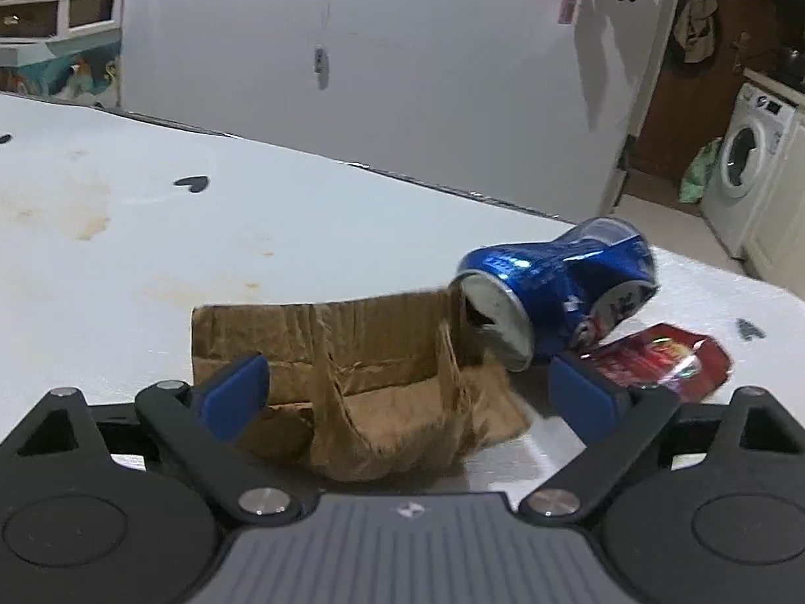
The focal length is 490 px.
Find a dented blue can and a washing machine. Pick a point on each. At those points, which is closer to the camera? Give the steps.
Dented blue can: at (536, 300), depth ≈ 19.9 cm
Washing machine: at (758, 127), depth ≈ 195.8 cm
Depths: 19.9 < 195.8
Closer to the camera: dented blue can
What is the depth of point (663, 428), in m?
0.08
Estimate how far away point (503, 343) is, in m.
0.21
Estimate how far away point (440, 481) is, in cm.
16.8
